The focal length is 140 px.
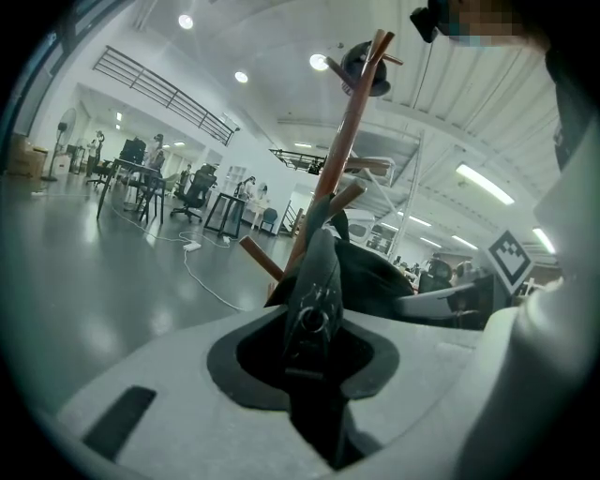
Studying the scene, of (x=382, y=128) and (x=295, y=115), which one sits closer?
(x=382, y=128)

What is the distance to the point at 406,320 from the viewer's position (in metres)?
0.12

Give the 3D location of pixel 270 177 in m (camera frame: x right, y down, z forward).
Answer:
(-0.981, -1.988, 4.475)

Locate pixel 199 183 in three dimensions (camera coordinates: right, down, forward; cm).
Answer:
(-183.6, -98.2, 217.5)

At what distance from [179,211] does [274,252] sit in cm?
209.2

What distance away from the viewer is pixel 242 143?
4.79m

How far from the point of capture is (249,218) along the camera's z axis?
425.8 centimetres

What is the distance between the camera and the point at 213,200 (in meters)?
4.42

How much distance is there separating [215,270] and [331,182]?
4.762 ft

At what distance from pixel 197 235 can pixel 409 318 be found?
241.8 centimetres

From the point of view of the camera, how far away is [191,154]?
4.12m

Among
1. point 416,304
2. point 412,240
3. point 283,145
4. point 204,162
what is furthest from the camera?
point 283,145

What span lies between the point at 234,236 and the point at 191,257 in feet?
4.07

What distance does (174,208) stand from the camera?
2321 millimetres

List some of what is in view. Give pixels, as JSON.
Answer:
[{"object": "dark strap", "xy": [318, 282]}]

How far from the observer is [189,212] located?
7.887 feet

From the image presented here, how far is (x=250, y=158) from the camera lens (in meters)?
4.65

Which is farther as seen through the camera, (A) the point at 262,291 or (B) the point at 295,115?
(B) the point at 295,115
